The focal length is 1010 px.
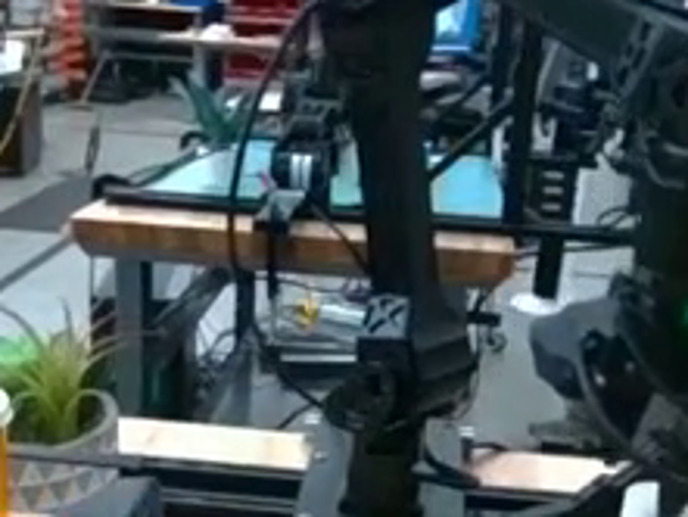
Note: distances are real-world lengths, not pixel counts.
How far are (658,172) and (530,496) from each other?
12.34 inches

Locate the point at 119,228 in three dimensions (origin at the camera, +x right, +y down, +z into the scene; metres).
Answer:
(-0.400, -0.050, 1.832)

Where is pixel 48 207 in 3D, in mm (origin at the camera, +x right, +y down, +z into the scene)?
(-1482, -249, 5157)

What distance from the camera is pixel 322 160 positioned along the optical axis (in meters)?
1.772

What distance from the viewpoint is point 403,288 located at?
71.6 centimetres

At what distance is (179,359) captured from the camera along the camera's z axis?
2204mm

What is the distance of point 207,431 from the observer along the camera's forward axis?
904mm

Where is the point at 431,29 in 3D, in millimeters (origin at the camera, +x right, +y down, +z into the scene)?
(57, -148, 675)

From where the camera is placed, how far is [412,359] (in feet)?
2.336

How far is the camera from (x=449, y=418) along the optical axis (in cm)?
76.2

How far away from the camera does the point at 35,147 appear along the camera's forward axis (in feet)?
18.397

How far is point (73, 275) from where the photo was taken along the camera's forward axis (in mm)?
4119

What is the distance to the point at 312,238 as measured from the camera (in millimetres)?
1816
